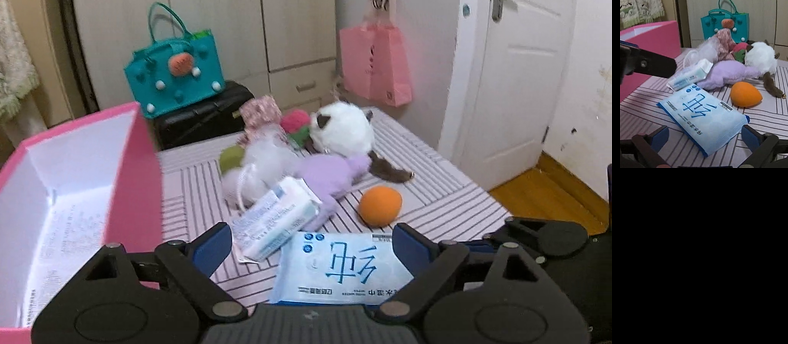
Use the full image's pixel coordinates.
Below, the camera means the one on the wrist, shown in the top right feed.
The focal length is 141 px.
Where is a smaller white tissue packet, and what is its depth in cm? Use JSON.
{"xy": [690, 74], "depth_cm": 23.1}
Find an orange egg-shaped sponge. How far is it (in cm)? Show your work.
Pixel: (745, 93)
Opposite edges: (729, 94), (761, 94)
Apparent size = 761 − 729 = 32 px
True size ≈ 5.0 cm
Distance = focal length × true size / apparent size = 141 × 5.0 / 32 = 22.0 cm
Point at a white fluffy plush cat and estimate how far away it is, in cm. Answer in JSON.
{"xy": [761, 57], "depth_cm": 25.4}
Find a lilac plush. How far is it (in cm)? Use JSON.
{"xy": [729, 73], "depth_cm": 24.1}
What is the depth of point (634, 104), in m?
0.24
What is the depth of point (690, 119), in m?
0.18
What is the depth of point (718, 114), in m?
0.18
